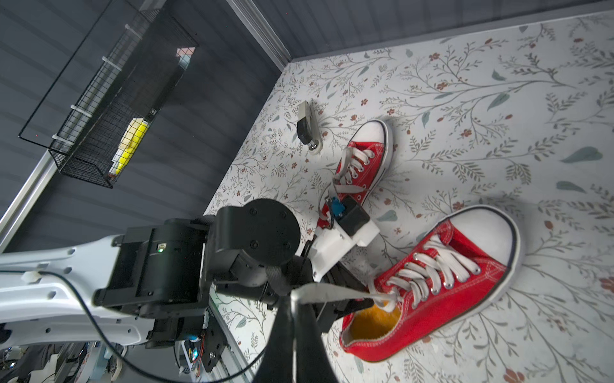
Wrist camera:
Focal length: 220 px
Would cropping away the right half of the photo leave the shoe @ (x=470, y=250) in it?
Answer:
no
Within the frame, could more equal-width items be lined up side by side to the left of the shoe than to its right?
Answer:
yes
